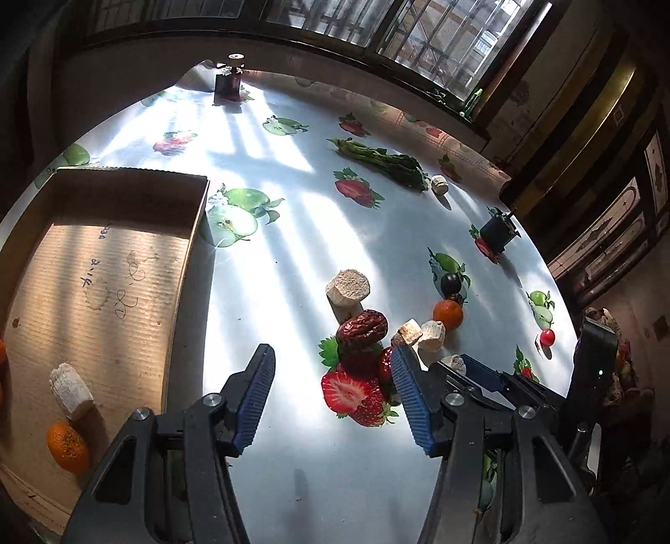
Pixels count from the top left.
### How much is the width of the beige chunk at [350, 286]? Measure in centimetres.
3.5 centimetres

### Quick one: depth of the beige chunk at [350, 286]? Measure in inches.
8.2 inches

